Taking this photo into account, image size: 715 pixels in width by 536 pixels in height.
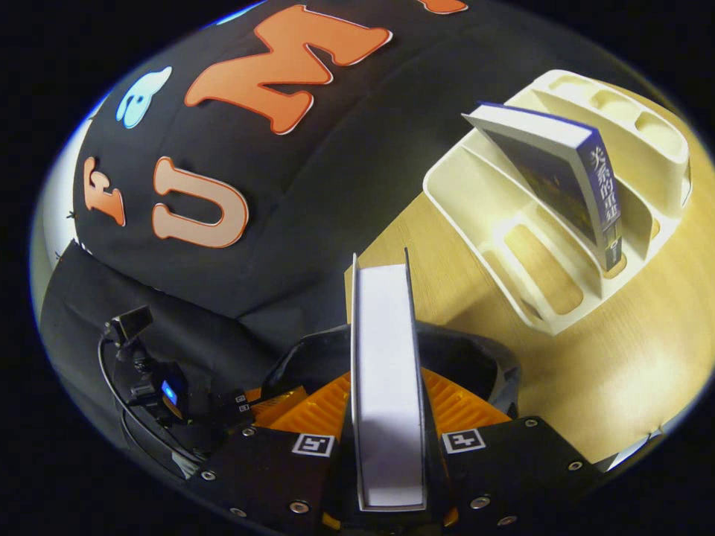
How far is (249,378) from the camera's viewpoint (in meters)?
0.795

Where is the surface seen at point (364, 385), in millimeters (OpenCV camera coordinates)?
(2, 68, 109)

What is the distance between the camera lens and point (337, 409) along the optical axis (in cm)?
9.8

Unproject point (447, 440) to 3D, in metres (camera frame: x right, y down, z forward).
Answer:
(0.030, 0.069, 0.058)

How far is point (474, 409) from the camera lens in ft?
0.269

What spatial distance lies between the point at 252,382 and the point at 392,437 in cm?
95.5

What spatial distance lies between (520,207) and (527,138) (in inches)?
9.82

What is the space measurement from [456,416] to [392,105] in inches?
22.19

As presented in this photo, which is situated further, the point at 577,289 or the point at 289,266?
the point at 289,266

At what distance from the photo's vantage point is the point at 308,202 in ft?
1.919

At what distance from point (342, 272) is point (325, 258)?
105 millimetres

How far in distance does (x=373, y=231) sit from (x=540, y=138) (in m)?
0.610

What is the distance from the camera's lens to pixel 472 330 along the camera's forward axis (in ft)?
1.192

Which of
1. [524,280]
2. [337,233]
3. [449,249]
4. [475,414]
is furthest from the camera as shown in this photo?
[337,233]

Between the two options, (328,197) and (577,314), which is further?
(328,197)

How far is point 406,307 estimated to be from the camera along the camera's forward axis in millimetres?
133

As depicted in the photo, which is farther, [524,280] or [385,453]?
[524,280]

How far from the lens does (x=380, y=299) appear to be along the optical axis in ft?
0.458

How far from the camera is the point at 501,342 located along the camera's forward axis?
12.38 inches

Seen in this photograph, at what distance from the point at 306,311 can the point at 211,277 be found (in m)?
0.394

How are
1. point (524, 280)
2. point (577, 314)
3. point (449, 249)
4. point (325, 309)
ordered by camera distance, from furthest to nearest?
point (325, 309) → point (449, 249) → point (524, 280) → point (577, 314)

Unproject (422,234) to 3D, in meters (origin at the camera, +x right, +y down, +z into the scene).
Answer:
(0.158, -0.095, 0.564)

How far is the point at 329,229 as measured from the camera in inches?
26.46
